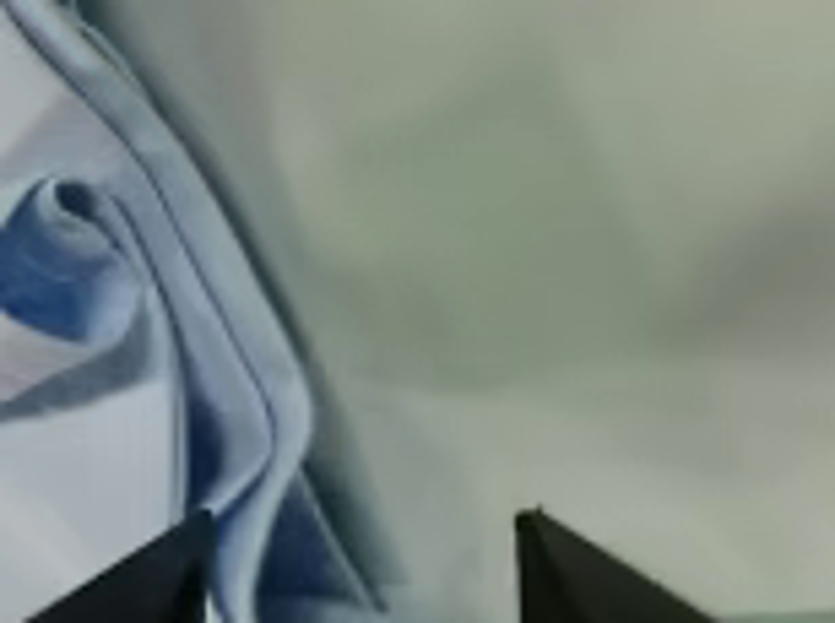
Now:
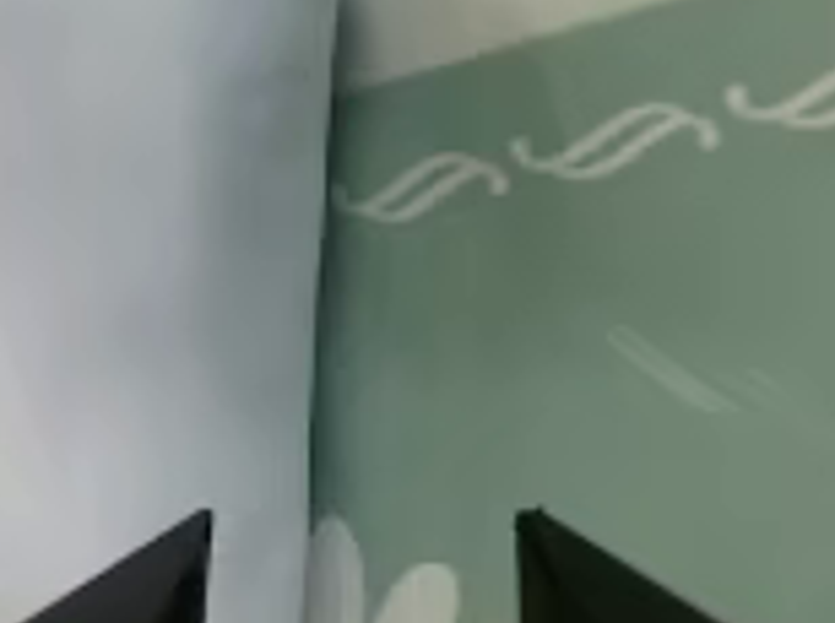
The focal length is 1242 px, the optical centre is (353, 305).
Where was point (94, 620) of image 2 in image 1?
on the gripper
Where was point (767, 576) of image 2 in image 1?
out of view
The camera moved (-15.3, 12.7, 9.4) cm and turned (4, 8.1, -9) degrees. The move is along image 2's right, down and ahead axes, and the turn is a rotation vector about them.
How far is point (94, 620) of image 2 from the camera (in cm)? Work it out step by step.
Match in image 1: it moves with the camera, so can't triangulate
Depth by eye ≈ 14.9 cm
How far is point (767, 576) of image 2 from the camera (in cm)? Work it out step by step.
Match in image 1: out of view, so can't triangulate
Depth by eye ≈ 19.7 cm
